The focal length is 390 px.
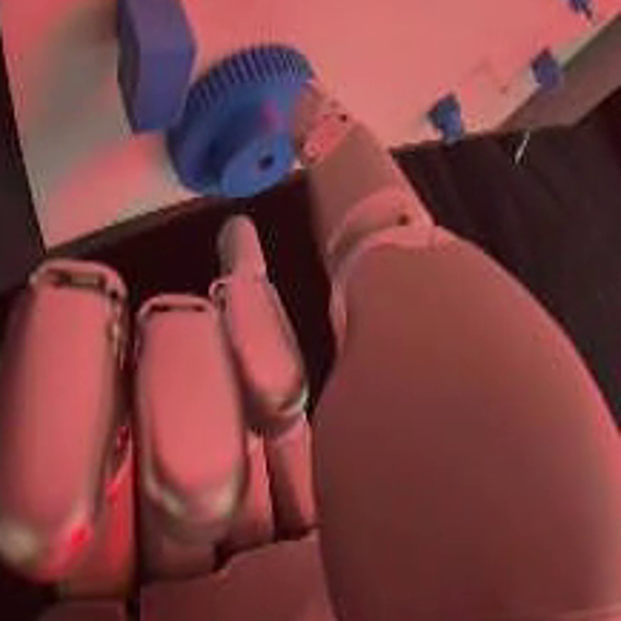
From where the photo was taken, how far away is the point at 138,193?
150 millimetres

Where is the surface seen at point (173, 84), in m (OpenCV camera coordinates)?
(-0.033, -0.042, 0.081)

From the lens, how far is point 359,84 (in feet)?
0.559

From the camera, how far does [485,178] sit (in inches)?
36.30

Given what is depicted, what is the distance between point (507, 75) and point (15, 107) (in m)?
0.301

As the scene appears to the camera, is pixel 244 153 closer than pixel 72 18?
No

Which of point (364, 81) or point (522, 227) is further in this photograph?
point (522, 227)

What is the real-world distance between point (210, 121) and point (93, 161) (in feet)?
0.140

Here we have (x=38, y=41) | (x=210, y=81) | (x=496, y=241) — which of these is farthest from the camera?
(x=496, y=241)

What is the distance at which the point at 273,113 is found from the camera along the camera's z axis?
128 mm

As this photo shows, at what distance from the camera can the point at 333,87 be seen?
0.162m

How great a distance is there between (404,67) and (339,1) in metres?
0.071

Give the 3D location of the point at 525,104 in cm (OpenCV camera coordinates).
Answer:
(21.9, -17.1, 33.5)

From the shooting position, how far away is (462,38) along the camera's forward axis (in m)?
0.172

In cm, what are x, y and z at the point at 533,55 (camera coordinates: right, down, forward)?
(16.5, -15.4, 23.3)

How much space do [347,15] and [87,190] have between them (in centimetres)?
10.8

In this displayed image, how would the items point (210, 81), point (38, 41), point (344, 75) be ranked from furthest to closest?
point (344, 75) > point (210, 81) > point (38, 41)

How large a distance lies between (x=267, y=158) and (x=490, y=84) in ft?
0.666

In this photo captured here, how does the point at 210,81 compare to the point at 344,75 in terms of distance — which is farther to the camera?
the point at 344,75

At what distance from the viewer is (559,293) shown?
0.963 m

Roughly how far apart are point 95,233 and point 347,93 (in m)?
0.126

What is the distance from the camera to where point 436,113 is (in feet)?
0.757

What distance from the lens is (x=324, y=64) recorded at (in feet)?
0.472
